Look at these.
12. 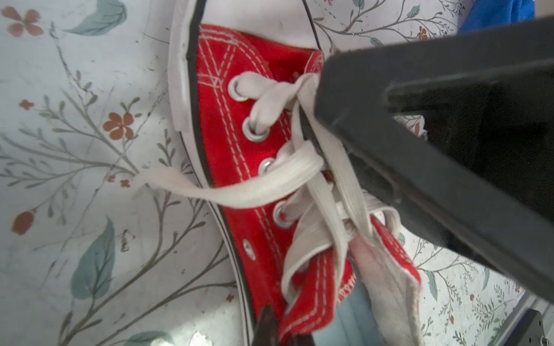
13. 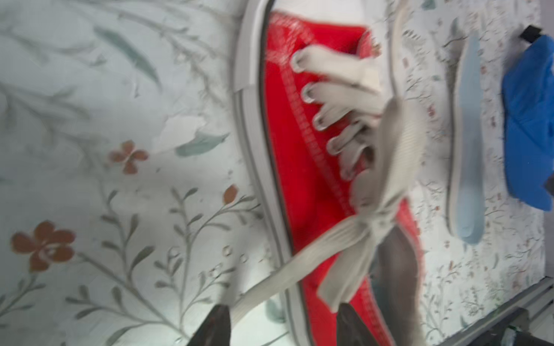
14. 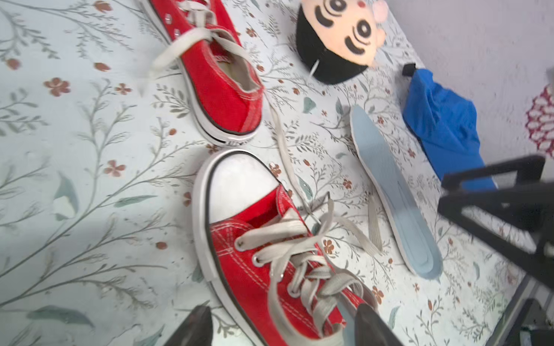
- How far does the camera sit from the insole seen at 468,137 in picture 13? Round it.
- 29 centimetres
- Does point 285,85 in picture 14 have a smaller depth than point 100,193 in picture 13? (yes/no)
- no
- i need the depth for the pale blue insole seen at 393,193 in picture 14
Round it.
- 33 centimetres
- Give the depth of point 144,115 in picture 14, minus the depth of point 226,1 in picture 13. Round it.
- 8 centimetres
